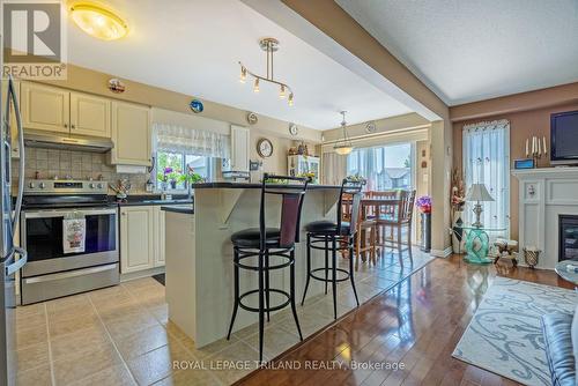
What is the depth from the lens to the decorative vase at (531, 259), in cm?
358.0
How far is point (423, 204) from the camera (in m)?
4.520
